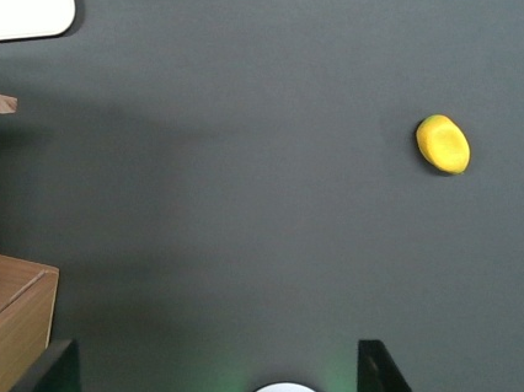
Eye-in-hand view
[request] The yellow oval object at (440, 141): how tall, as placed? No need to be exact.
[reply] I'd say 5 cm.
